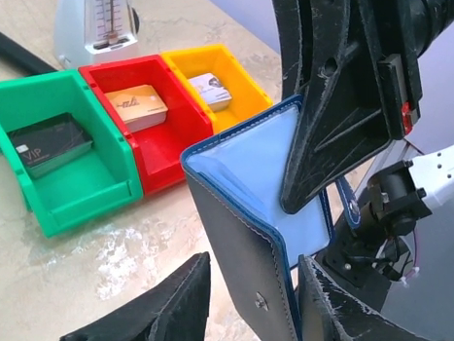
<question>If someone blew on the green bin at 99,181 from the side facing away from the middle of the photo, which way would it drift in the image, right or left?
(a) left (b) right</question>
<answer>b</answer>
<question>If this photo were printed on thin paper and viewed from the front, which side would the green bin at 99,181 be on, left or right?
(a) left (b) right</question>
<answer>a</answer>
